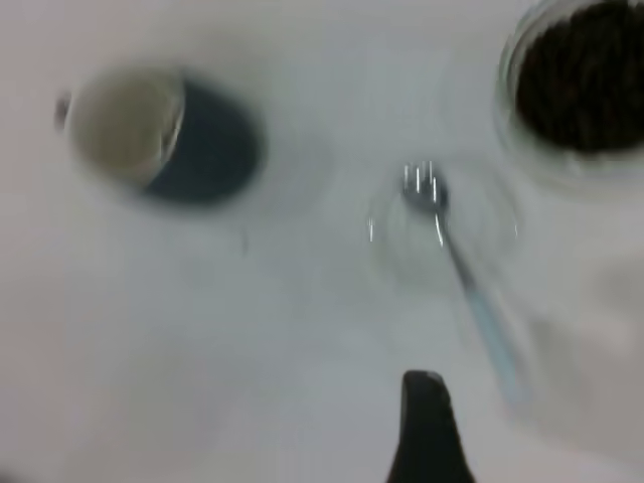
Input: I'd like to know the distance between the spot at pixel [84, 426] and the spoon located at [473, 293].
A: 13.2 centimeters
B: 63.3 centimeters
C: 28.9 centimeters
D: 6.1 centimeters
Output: C
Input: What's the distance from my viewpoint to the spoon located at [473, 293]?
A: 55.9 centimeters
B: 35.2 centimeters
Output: B
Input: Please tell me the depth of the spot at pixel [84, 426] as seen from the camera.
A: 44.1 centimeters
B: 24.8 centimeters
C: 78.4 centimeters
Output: A
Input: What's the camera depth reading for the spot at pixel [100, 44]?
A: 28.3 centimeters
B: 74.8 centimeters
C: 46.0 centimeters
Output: C
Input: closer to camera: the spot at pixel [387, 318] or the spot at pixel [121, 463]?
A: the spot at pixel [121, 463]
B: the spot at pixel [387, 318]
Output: B
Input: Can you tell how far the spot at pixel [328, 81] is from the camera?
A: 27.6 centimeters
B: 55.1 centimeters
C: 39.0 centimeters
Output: C
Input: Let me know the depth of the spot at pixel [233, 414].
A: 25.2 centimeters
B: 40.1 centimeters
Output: B
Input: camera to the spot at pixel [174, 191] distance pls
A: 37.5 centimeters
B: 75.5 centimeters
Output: A
